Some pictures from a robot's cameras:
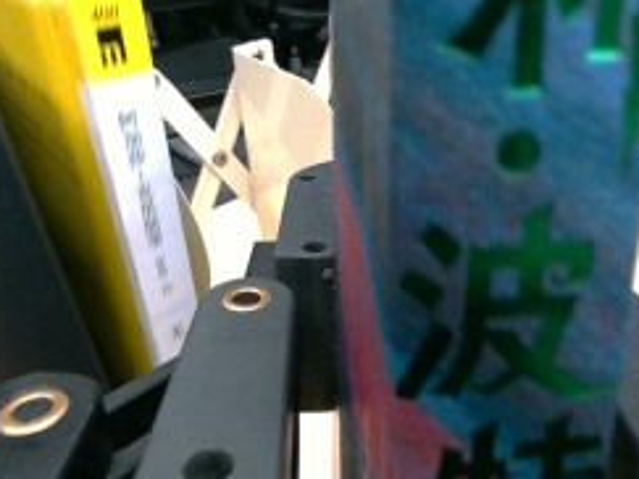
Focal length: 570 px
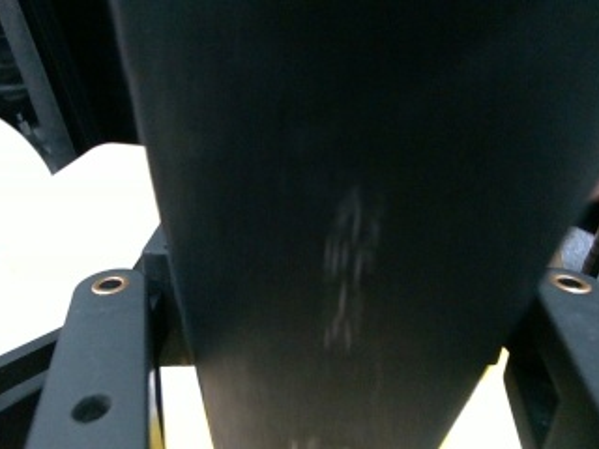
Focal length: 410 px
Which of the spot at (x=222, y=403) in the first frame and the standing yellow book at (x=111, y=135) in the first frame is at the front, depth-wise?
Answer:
The spot at (x=222, y=403) in the first frame.
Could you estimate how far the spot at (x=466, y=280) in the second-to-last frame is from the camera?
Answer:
0.045 m.
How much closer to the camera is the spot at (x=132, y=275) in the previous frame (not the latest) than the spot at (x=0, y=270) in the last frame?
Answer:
0.234 m.
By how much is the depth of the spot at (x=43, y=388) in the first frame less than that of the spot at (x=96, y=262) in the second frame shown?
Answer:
0.327 m.
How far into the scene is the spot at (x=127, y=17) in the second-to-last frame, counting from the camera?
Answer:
0.112 m.
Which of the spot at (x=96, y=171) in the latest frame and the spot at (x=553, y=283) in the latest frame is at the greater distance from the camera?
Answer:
The spot at (x=96, y=171) in the latest frame.
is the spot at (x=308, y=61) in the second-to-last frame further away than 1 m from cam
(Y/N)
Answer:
Y.
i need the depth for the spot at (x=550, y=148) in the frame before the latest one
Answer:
0.040 m.
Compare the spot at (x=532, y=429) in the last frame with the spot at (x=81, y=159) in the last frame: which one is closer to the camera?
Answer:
The spot at (x=532, y=429) in the last frame.
